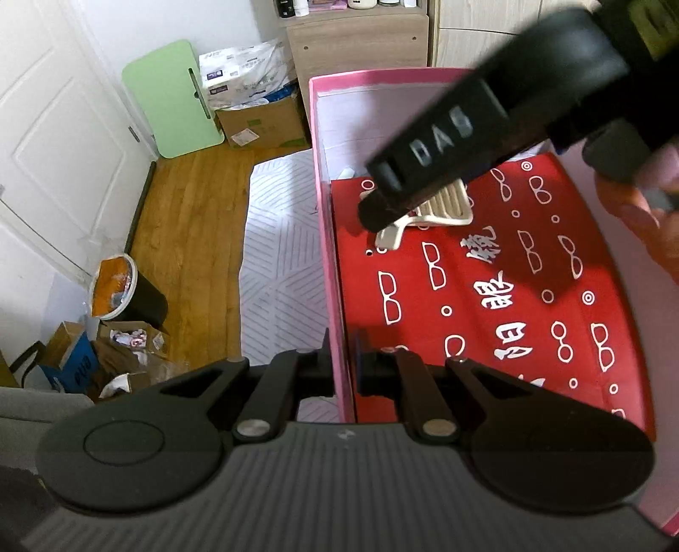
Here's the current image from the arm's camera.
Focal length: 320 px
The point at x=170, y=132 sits 48 inches from the camera.
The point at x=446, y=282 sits 7 inches from the camera.
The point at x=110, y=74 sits 36 inches from the camera.
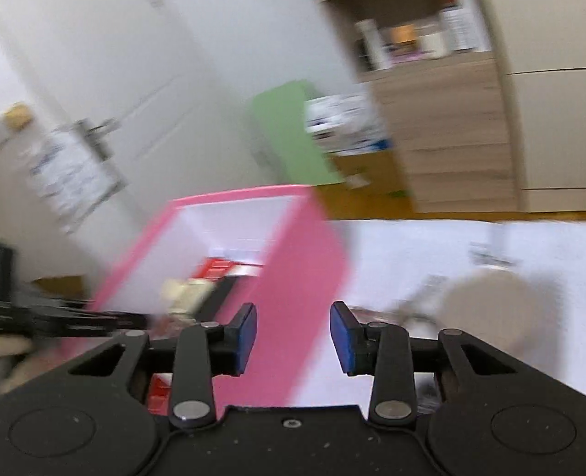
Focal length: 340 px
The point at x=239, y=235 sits 16 inches from the camera.
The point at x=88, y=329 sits 10 inches from the camera.
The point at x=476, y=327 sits 8 inches from the camera.
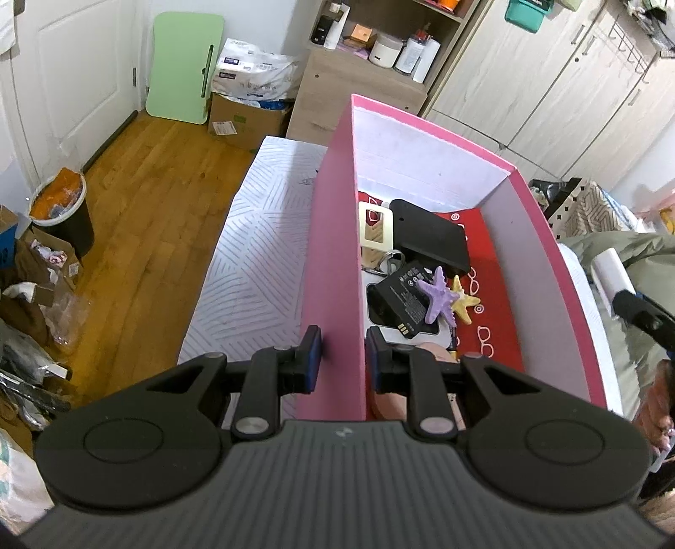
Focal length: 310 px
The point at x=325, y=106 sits 41 inches from the camera.
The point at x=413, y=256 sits 11 inches from the camera.
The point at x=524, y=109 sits 37 inches from the camera.
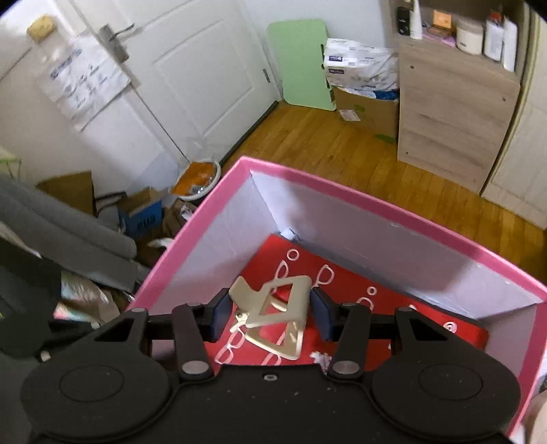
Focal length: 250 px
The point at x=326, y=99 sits 50 inches from the camera.
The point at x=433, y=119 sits 30 inches from the camera.
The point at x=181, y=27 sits 32 inches from the camera.
